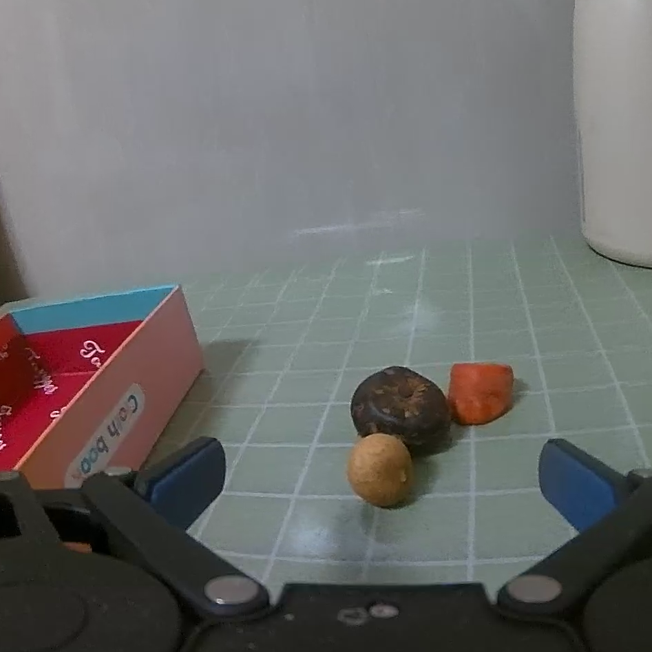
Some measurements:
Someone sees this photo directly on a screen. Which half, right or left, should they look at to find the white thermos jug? right
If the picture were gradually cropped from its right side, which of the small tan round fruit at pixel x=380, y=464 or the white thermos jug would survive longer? the small tan round fruit
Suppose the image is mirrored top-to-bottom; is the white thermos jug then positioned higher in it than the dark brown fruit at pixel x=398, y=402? no
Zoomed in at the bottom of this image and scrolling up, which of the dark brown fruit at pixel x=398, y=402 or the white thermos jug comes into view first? the dark brown fruit
